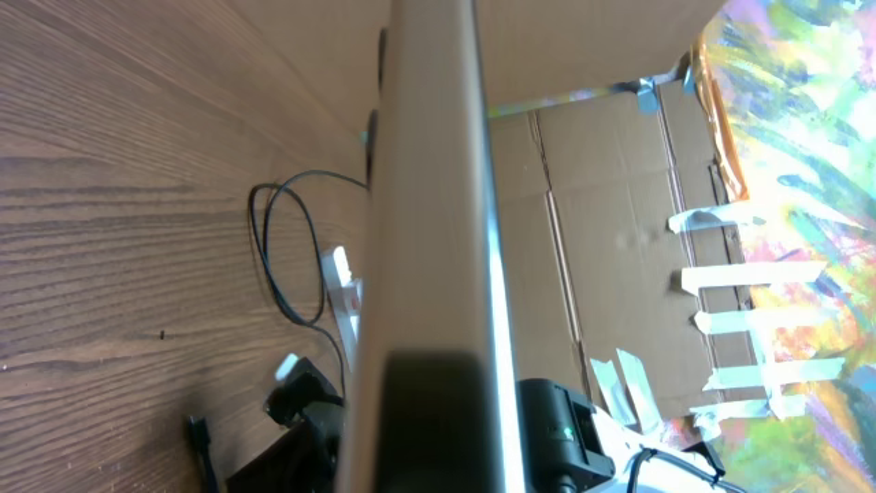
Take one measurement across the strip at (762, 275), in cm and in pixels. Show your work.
True size ~ 33.3 cm
Endpoints: (681, 282), (821, 271)
Size in pixels = sqrt((821 - 681)**2 + (282 - 271)**2) = 140 px
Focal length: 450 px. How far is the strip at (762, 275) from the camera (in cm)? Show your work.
Distance from the camera = focal length * true size / size in pixels = 450 * 33.3 / 140 = 107.0 cm
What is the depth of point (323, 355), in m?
0.62
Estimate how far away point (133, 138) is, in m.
0.33
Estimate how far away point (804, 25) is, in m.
1.08
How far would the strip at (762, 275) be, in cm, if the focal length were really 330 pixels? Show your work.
Distance from the camera = focal length * true size / size in pixels = 330 * 33.3 / 140 = 78.5 cm
